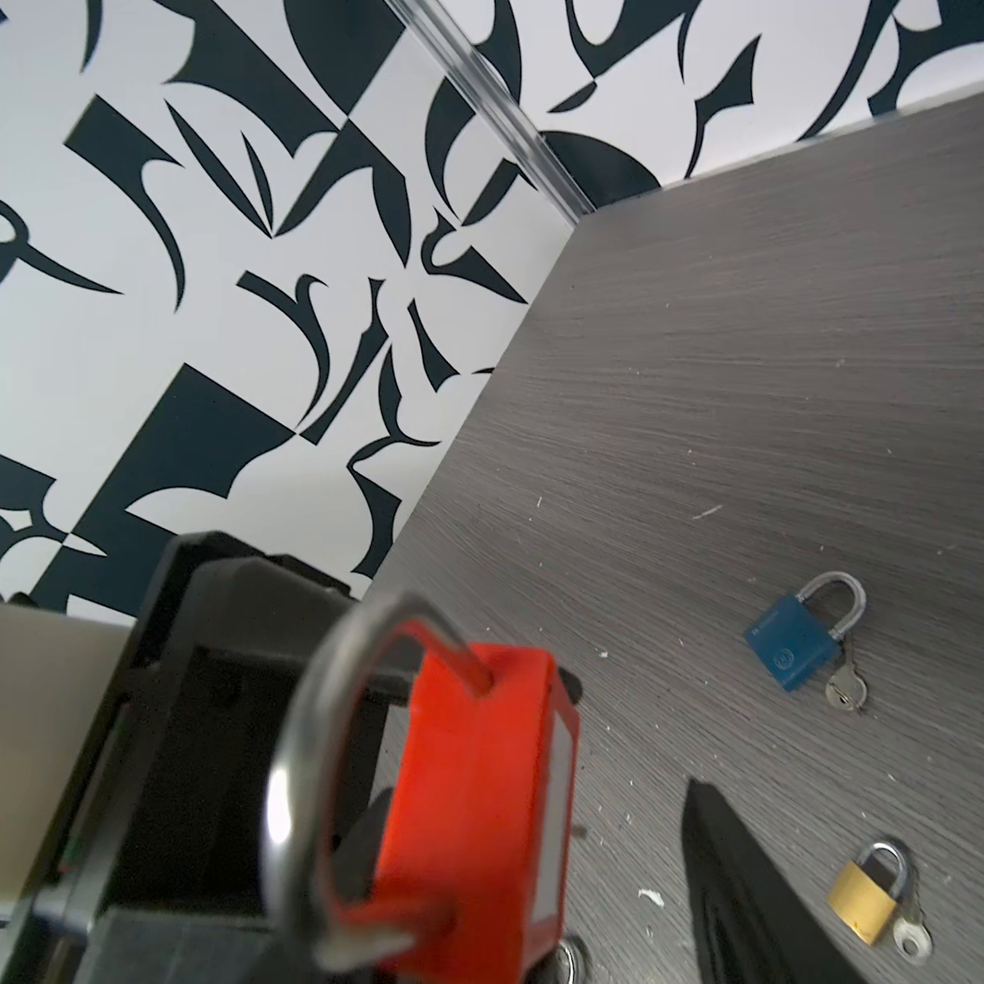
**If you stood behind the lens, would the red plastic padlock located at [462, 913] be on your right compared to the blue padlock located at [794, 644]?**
No

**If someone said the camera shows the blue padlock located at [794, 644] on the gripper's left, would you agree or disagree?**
Disagree

